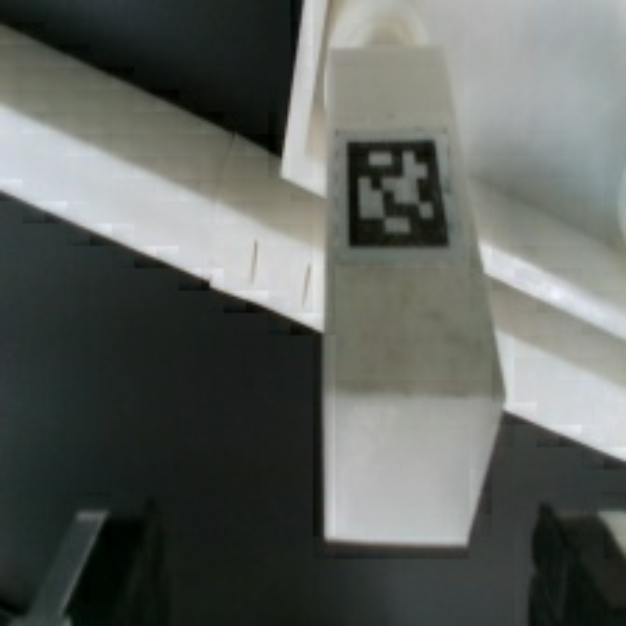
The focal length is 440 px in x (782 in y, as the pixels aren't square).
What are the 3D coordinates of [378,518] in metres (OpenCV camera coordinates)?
(0.012, 0.024, 0.089)

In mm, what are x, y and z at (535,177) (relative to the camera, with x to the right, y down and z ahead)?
(85, -29, 173)

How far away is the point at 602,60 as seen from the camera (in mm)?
155

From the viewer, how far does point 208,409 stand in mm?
238

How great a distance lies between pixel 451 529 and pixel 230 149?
4.73 inches

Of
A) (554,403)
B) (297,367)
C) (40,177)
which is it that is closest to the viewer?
(40,177)

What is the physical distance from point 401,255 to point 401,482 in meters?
0.025

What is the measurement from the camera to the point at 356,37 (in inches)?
5.24

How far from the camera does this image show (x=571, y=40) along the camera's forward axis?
153 millimetres

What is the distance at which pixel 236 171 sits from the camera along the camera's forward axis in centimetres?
16.9

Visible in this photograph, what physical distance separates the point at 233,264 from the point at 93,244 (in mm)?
82

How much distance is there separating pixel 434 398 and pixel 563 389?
13.0 cm

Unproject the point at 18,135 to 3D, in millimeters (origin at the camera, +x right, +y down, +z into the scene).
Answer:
(-103, -34, 153)

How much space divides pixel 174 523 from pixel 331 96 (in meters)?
0.217

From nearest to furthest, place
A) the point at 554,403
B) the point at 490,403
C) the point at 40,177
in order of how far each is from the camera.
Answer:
1. the point at 490,403
2. the point at 40,177
3. the point at 554,403

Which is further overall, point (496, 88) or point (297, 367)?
point (297, 367)

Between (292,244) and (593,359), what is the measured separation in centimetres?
12.4

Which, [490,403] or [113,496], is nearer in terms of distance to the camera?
[490,403]

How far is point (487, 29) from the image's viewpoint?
154 mm

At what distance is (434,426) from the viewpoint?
3.09 inches

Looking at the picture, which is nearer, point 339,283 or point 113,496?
point 339,283

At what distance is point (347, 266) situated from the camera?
0.290 ft

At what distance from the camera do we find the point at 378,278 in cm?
8.7
